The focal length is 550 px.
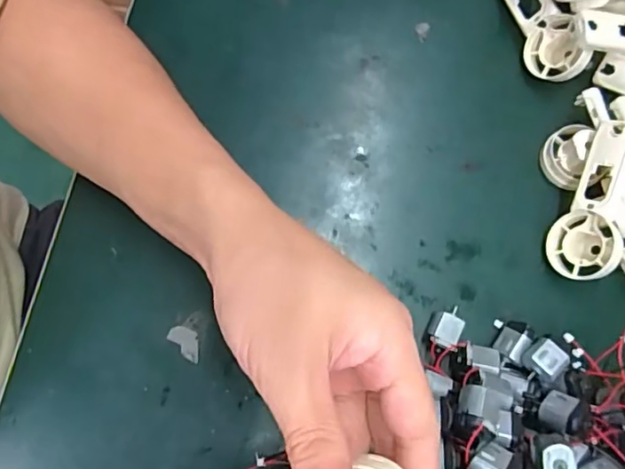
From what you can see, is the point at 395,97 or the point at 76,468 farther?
the point at 395,97

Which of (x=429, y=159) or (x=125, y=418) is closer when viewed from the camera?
(x=125, y=418)

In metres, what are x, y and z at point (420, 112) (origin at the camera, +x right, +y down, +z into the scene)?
(0.070, -0.079, 0.358)

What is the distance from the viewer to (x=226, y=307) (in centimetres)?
21.5

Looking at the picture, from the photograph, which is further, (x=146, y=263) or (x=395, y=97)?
(x=395, y=97)

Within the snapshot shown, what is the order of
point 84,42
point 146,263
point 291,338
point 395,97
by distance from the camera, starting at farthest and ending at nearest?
point 395,97 → point 146,263 → point 84,42 → point 291,338

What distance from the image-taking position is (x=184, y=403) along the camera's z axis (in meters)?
0.311

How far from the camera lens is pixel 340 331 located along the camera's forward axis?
20.6cm

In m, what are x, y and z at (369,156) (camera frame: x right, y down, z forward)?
(0.036, -0.049, 0.352)

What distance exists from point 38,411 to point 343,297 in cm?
20.0

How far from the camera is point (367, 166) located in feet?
1.149

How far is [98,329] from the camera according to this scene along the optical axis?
317mm

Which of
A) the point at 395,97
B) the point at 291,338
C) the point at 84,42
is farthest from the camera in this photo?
the point at 395,97

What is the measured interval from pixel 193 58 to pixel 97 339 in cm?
18.7

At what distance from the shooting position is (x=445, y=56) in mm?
371

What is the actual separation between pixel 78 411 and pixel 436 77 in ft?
0.976

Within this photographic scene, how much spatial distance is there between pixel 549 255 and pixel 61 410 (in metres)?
0.296

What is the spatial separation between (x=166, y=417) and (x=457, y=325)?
0.562ft

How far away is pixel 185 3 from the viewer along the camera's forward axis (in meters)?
0.373

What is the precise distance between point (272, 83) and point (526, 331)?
219 mm

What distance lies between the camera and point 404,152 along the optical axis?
1.159ft

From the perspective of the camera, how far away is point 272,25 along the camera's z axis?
14.74 inches

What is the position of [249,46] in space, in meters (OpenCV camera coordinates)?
(-0.042, -0.125, 0.368)
